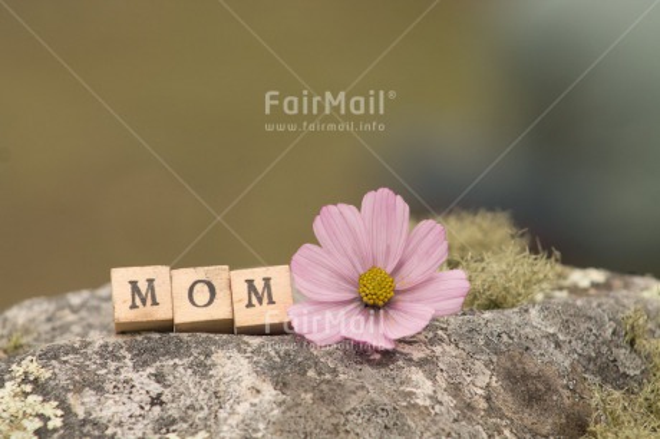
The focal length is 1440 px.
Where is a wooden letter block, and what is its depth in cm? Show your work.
Location: (142, 299)
Edge pixels: (134, 267), (151, 330)
Apparent size = sqrt((151 - 134)^2 + (330 - 267)^2) = 65 px
True size ≈ 2.2 cm
Distance = focal length * true size / apparent size = 1440 * 2.2 / 65 = 48.7 cm
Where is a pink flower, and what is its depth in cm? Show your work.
Location: (373, 274)
Edge pixels: (290, 307), (445, 257)
Apparent size = sqrt((445 - 290)^2 + (307 - 257)^2) = 163 px
True size ≈ 5.4 cm
Distance = focal length * true size / apparent size = 1440 * 5.4 / 163 = 47.7 cm
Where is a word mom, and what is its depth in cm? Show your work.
Location: (201, 299)
Edge pixels: (112, 299), (291, 300)
Apparent size = sqrt((291 - 112)^2 + (300 - 299)^2) = 179 px
True size ≈ 6.1 cm
Distance = focal length * true size / apparent size = 1440 * 6.1 / 179 = 49.1 cm
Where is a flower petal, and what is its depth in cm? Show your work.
Location: (386, 227)
Edge pixels: (382, 188), (389, 271)
Apparent size = sqrt((389 - 382)^2 + (271 - 188)^2) = 83 px
True size ≈ 2.8 cm
Distance = focal length * true size / apparent size = 1440 * 2.8 / 83 = 48.6 cm
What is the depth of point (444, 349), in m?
0.478
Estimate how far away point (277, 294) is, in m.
0.496
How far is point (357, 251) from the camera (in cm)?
48.3
